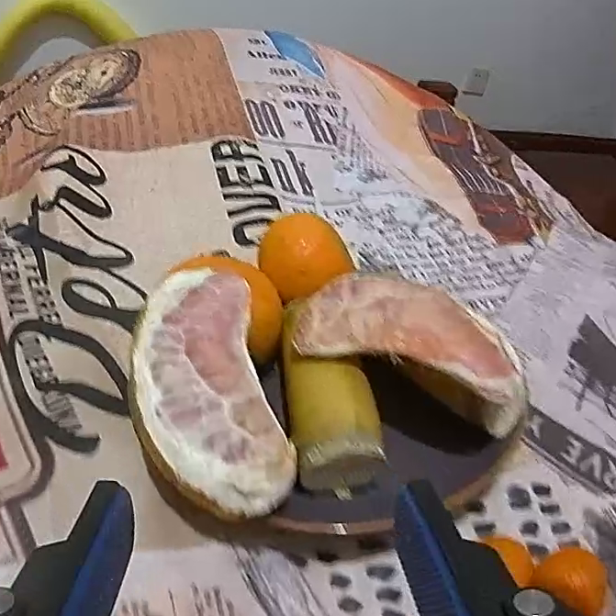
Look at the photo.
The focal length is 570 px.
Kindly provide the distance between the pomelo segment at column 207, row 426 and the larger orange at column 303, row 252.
12.6 cm
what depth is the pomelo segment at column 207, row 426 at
20.6 cm
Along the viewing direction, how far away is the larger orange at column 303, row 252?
29.5 cm
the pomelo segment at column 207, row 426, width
5.1 cm
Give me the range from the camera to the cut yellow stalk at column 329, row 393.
23.0 cm
